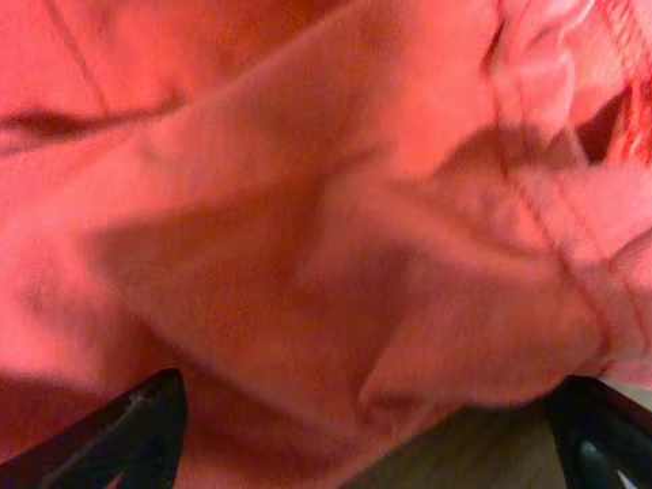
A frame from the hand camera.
Input: What's the camera depth reading for pixel (228, 136)?
Output: ~4.4 inches
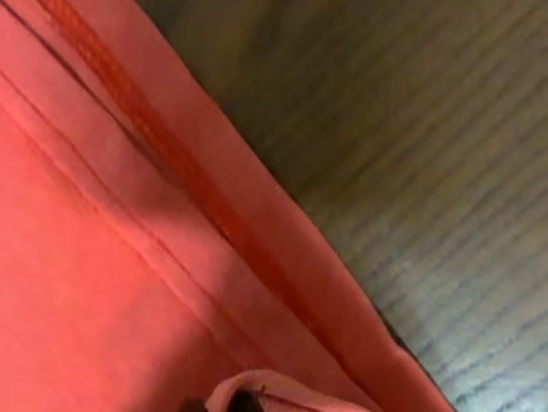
Input: What's the camera depth reading for pixel (131, 174)?
Output: ~5.4 inches
